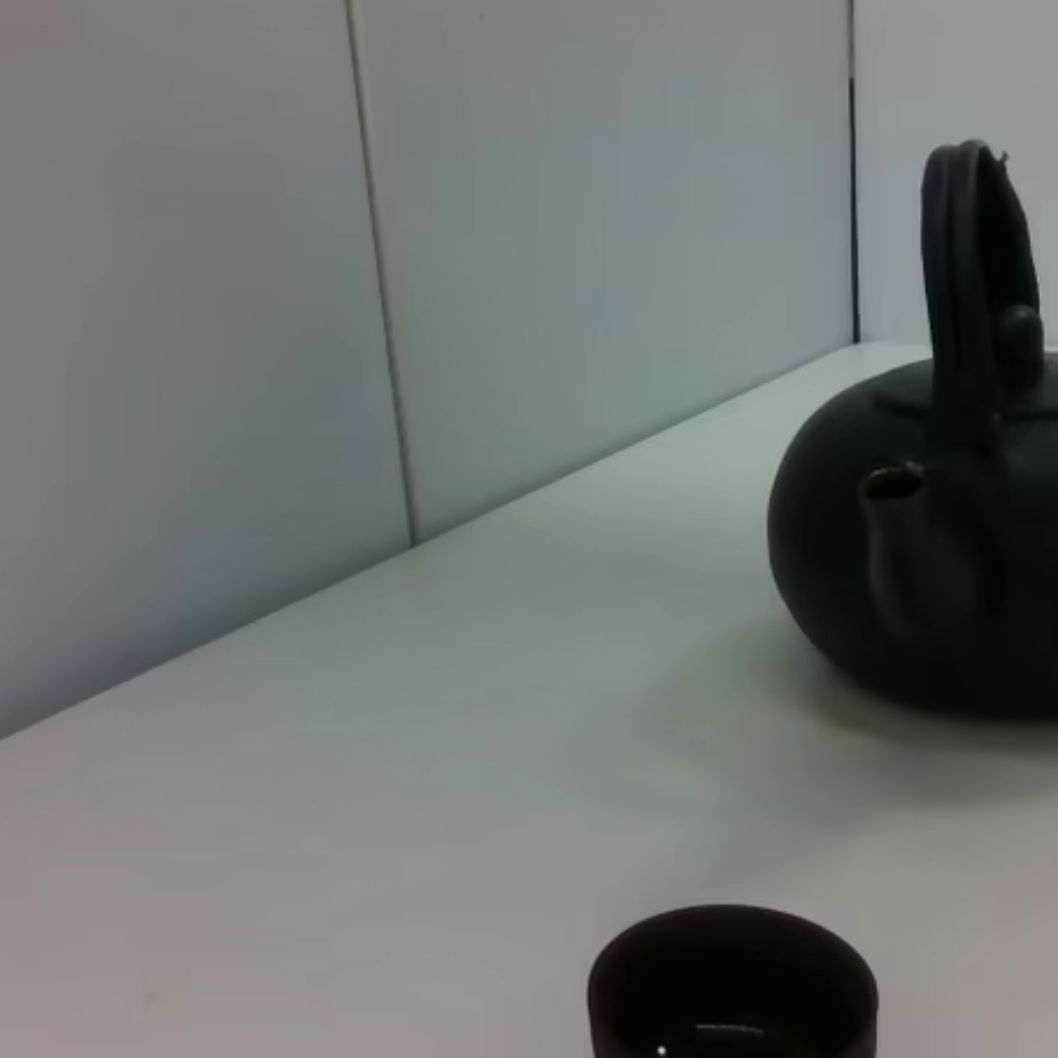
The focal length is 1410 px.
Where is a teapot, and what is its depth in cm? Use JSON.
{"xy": [1021, 547], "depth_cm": 36.2}
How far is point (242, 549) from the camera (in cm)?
53.3
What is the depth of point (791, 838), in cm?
35.2
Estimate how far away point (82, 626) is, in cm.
48.5
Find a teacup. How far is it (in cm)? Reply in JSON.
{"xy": [731, 1001], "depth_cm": 27.8}
